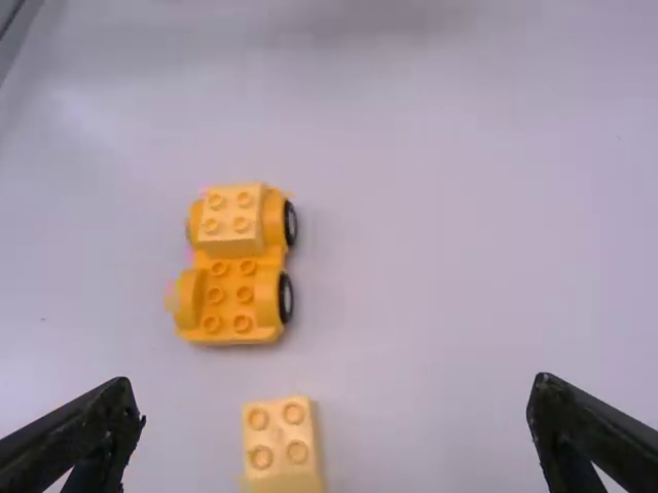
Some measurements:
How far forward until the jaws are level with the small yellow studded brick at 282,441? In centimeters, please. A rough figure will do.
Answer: About 5cm.
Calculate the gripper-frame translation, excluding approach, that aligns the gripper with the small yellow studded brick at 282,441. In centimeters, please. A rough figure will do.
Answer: Left: 2cm / down: 8cm.
